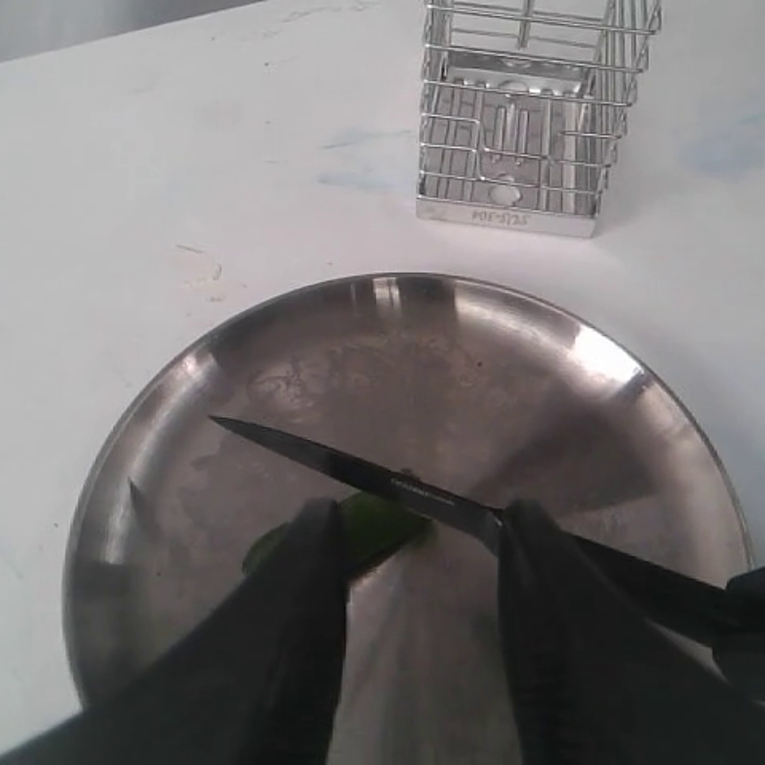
Distance from the fingertips to the plate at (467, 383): 25cm.
